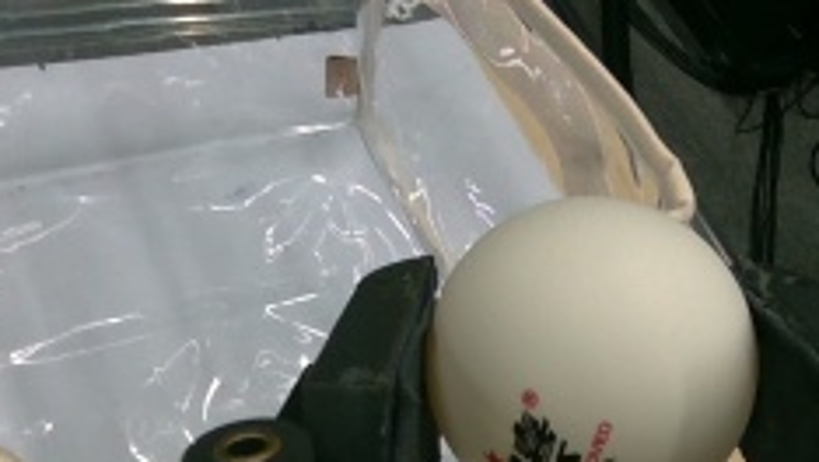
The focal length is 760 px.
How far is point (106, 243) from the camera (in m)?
0.36
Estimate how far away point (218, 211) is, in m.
0.38
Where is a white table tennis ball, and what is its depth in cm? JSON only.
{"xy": [589, 337], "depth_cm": 7.7}
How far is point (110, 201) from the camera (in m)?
0.37
